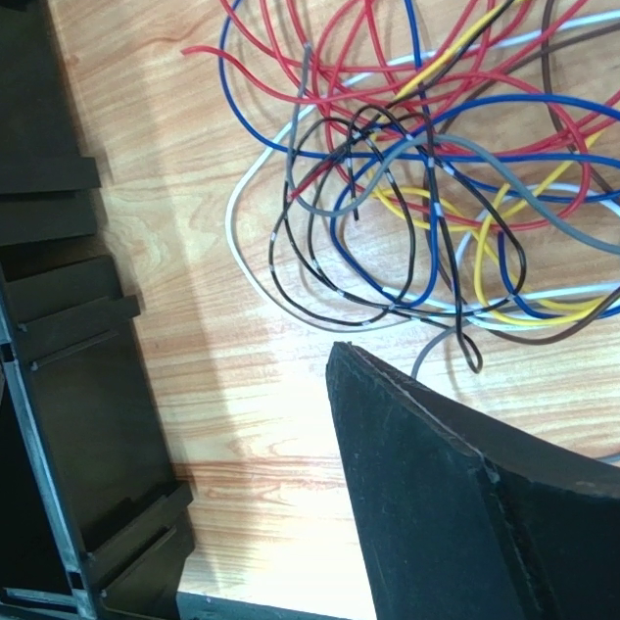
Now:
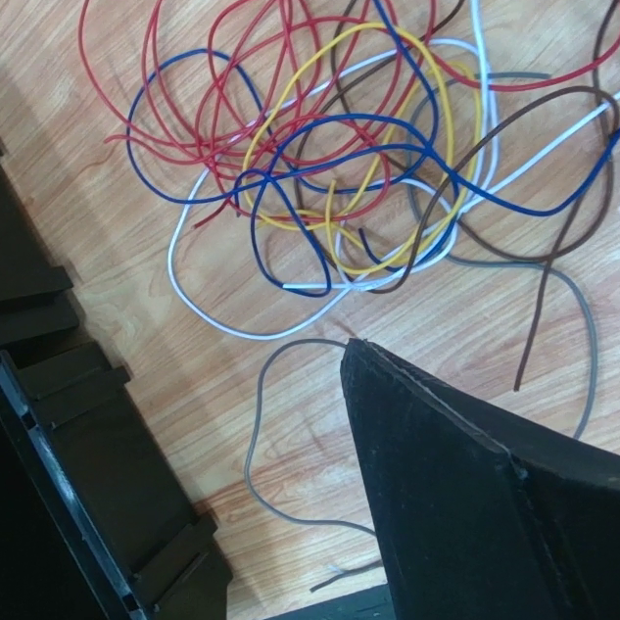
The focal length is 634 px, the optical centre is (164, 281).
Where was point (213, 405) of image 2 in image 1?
[227, 374]
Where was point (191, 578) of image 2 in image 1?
[153, 557]
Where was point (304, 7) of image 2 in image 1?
out of view
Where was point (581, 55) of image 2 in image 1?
out of view
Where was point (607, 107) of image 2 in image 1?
out of view
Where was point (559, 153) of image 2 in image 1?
out of view
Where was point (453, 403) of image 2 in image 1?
on the gripper
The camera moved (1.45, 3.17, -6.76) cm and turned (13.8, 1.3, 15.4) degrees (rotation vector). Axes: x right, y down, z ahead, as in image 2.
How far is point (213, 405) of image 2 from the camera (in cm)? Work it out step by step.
Match in image 1: (227, 374)
Lens distortion: small
Corrected for the turn = (227, 374) rotated by (-13.8, -1.3, -15.4) degrees = (261, 517)
Disparity in y = 517 - 405 = 112 px
Pixels from centre = 517 - 281 = 236 px
Depth = (focal length * move down - pixels from centre * move ahead) / disparity = (634 * 3.17 - 236 * (-6.76)) / 112 = (2009.78 - (-1595.36)) / 112 = 3605.14 / 112 = 32.2 cm
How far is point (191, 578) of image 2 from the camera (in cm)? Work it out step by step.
Match in image 1: (153, 557)
Lens distortion: small
Corrected for the turn = (153, 557) rotated by (-13.8, -1.3, -15.4) degrees = (243, 756)
Disparity in y = 756 - 578 = 178 px
Pixels from centre = 756 - 281 = 475 px
Depth = (focal length * move down - pixels from centre * move ahead) / disparity = (634 * 3.17 - 475 * (-6.76)) / 178 = (2009.78 - (-3211)) / 178 = 5220.78 / 178 = 29.3 cm
